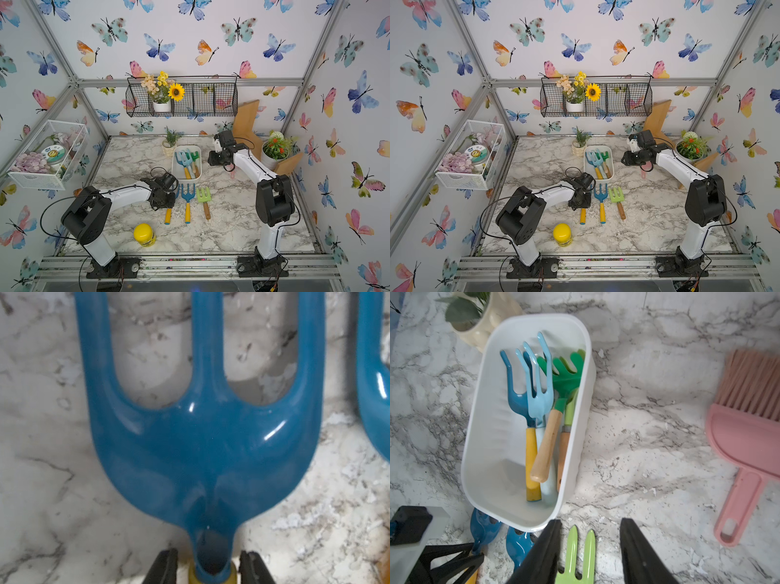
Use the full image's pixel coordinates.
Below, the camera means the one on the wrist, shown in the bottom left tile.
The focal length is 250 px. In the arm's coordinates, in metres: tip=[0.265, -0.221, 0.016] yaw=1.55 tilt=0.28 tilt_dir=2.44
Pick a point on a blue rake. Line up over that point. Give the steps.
Blue rake: pixel (202, 442)
Going straight down, the gripper lands at: (208, 563)
Gap right in the picture ≈ -0.003 m
Gap up in the picture ≈ 0.047 m
Picture right, in the arm's axes = (cos(yaw), sin(yaw)) = (cos(1.55), sin(1.55)) = (0.021, 1.000)
Picture up, in the arm's axes = (-sin(yaw), cos(yaw)) = (-1.000, 0.021)
Move = gap right × picture right + gap up × picture up = -0.003 × (0.021, 1.000) + 0.047 × (-1.000, 0.021) = (-0.047, -0.002) m
Goal = tip + move = (0.265, -0.221) + (-0.047, -0.002) = (0.218, -0.223) m
Length of the move = √((-0.047)² + (-0.002)²) = 0.047 m
Already lined up (within 0.02 m)? 0.047 ≥ 0.02, so no
